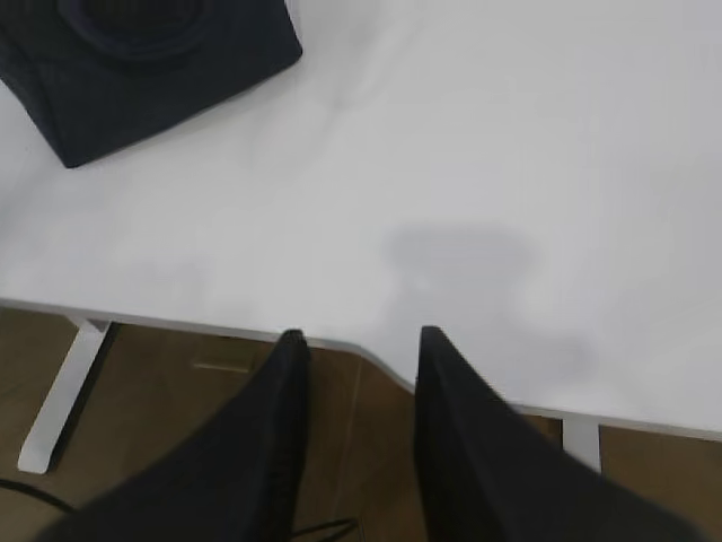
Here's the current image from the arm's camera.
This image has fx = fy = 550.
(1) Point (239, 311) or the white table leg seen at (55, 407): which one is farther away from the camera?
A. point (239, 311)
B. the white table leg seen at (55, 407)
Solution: B
